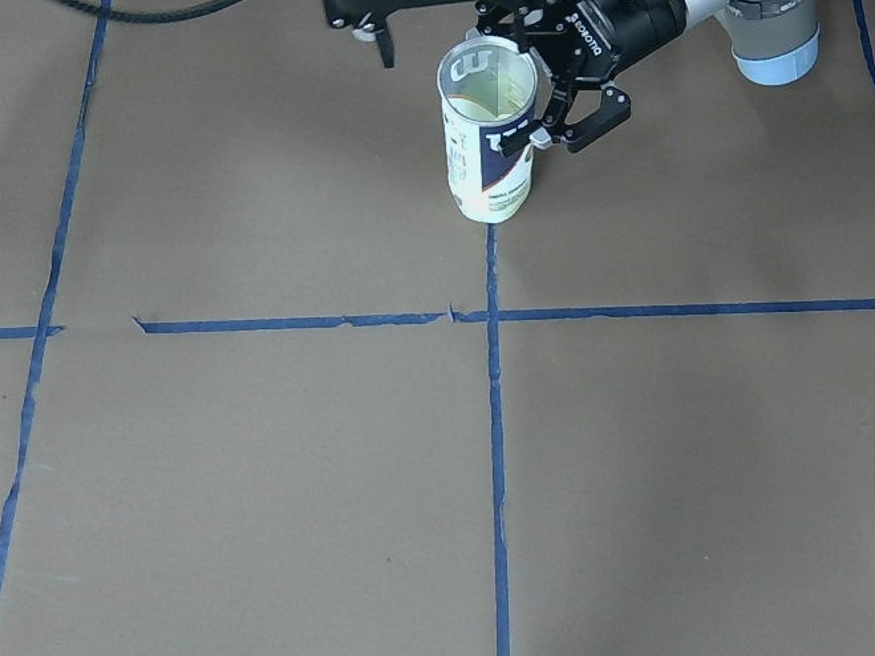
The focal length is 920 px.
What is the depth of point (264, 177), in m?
0.88
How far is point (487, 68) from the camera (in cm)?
74.6
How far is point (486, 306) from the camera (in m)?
0.84
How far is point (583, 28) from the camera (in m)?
0.72
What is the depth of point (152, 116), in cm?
90.2
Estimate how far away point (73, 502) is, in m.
0.75
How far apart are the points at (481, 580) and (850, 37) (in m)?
0.65
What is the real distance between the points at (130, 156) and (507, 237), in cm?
37.1
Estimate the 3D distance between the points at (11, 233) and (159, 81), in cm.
19.7
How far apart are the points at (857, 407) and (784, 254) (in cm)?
15.3
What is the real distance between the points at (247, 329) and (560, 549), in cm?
33.2
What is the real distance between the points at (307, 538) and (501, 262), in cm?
28.6
